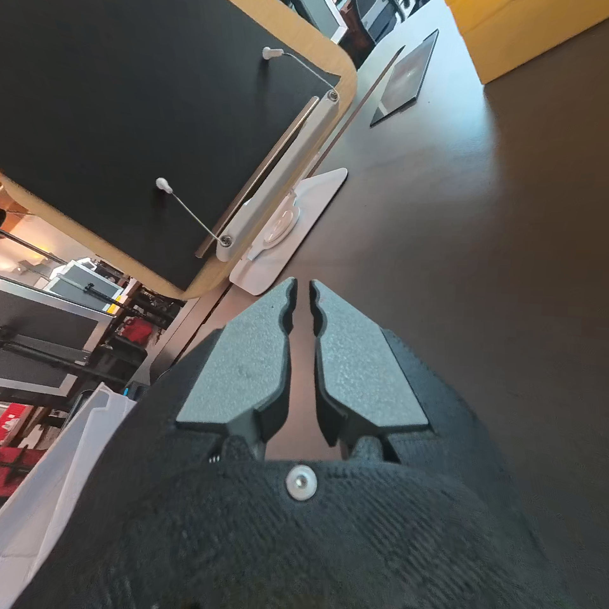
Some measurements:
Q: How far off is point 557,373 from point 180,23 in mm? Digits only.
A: 437
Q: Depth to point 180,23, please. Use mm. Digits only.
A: 271
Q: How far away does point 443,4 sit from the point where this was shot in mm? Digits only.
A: 463
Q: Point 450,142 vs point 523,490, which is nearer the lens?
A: point 523,490
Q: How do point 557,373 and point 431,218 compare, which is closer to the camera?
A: point 557,373
